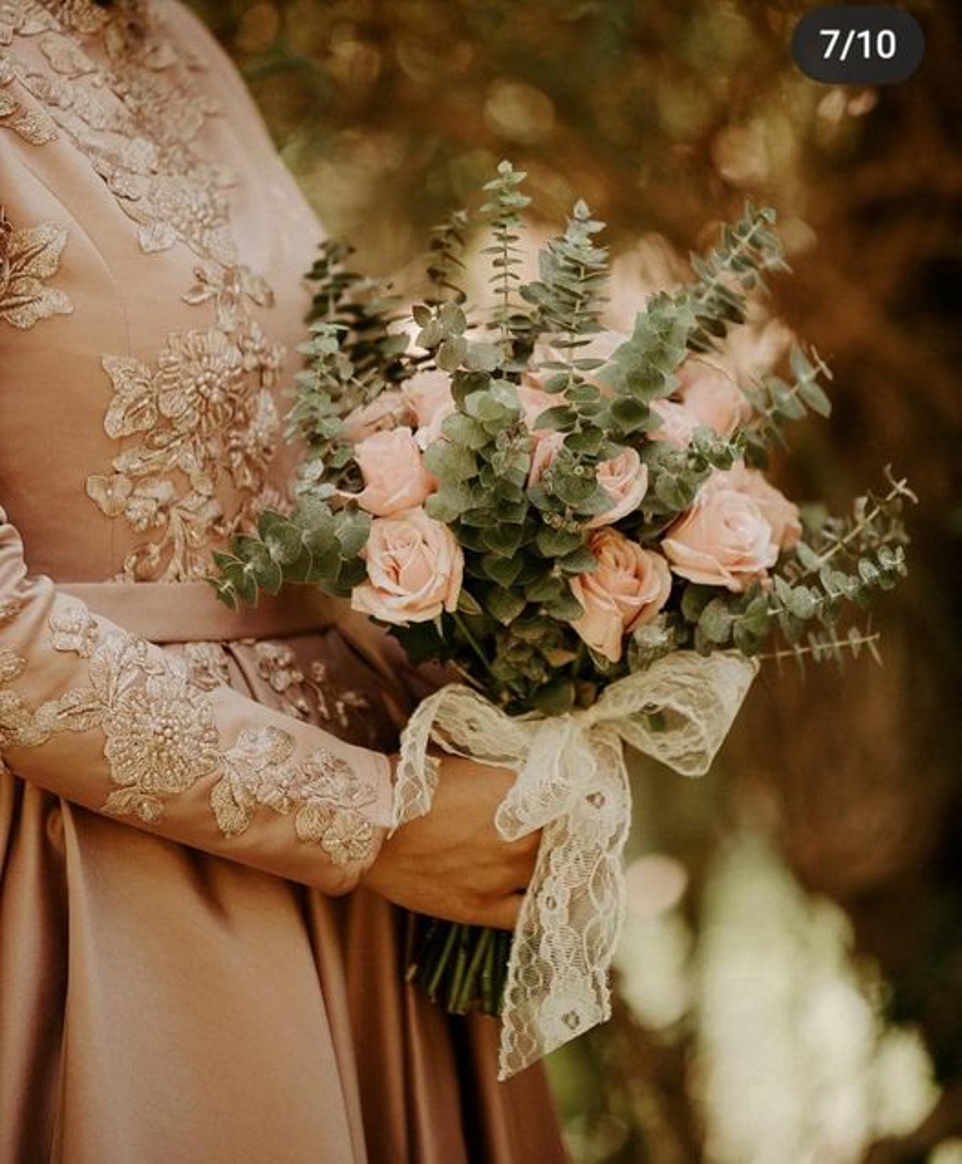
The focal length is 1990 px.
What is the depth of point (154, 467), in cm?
106.8
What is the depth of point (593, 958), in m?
1.053
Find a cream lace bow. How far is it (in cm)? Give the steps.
Location: (571, 820)
Edge pixels: (502, 1077), (659, 659)
Apparent size = sqrt((659 - 502)**2 + (1077 - 659)**2) = 447 px
Real size ~ 23.8 cm
Depth = focal length * real size / apparent size = 1990 * 23.8 / 447 = 106.0 cm
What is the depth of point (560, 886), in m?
1.052
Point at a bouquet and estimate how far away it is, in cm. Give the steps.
Location: (566, 551)
Edge pixels: (507, 163), (573, 1034)
Apparent size = sqrt((573 - 507)**2 + (1034 - 163)**2) = 873 px
Real size ~ 46.0 cm
Depth = focal length * real size / apparent size = 1990 * 46.0 / 873 = 104.9 cm
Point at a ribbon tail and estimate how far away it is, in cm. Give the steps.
Location: (571, 917)
Edge pixels: (513, 1075), (615, 734)
Apparent size = sqrt((615 - 513)**2 + (1075 - 734)**2) = 356 px
Real size ~ 18.8 cm
Depth = focal length * real size / apparent size = 1990 * 18.8 / 356 = 105.1 cm
